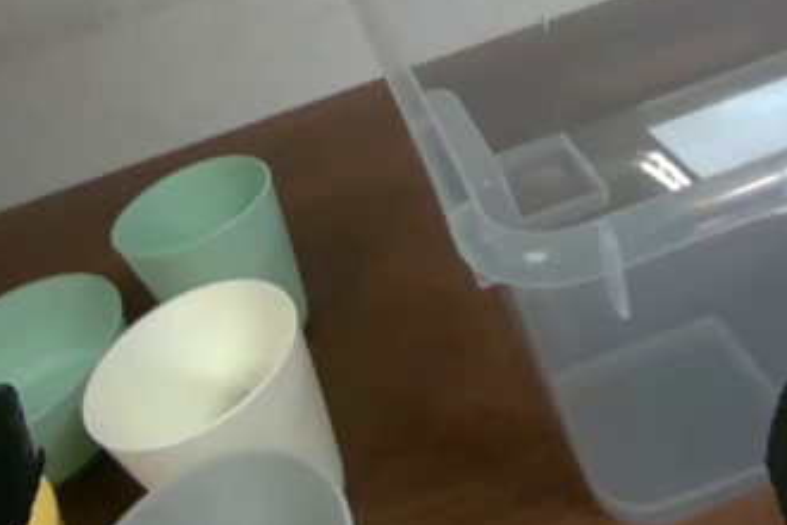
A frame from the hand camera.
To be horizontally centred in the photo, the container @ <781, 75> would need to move left.
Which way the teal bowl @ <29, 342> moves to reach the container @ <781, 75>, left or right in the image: right.
